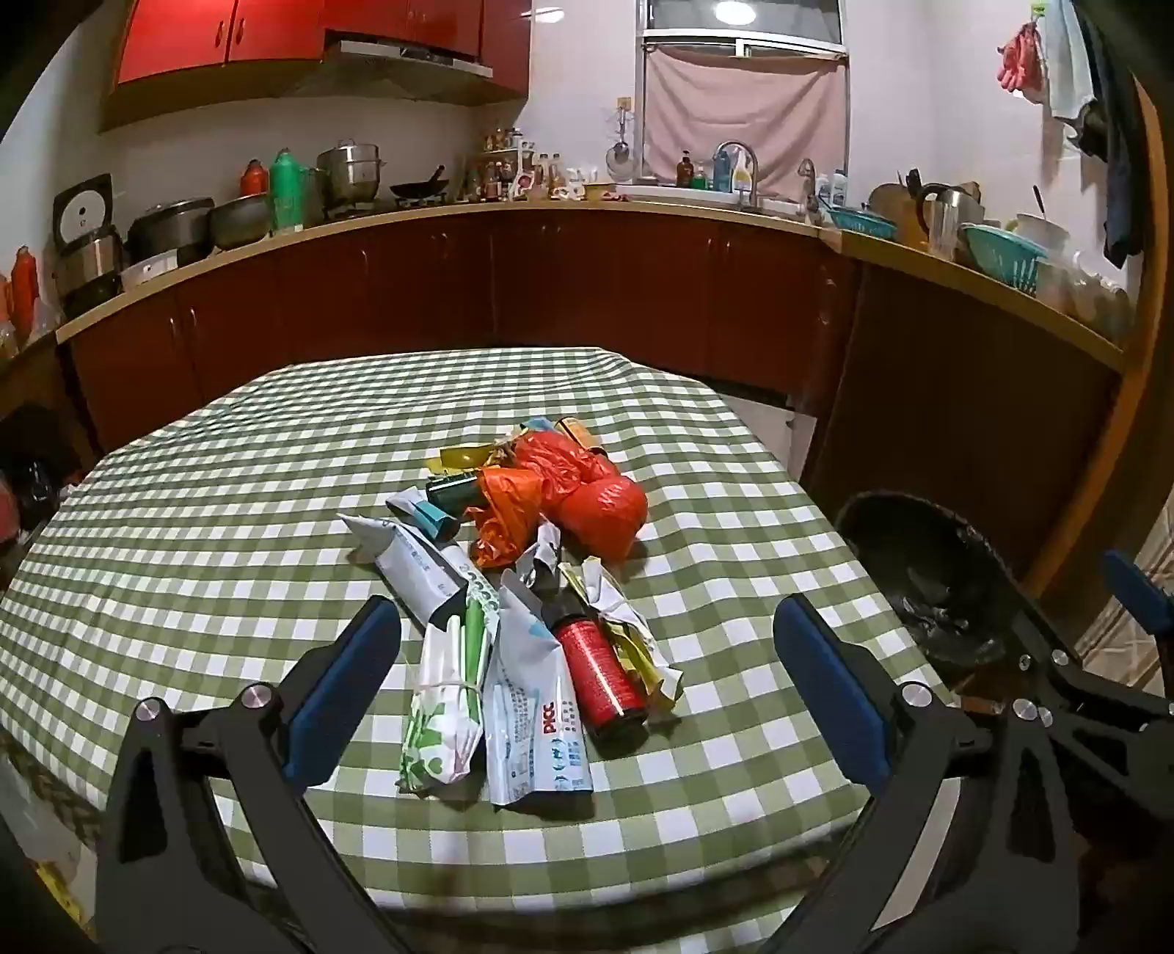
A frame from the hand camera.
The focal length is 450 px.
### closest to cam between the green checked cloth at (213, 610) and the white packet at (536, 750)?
The white packet

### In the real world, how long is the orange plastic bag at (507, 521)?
0.055 m

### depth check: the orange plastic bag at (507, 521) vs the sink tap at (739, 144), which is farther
The sink tap

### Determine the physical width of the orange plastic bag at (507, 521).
0.038 m

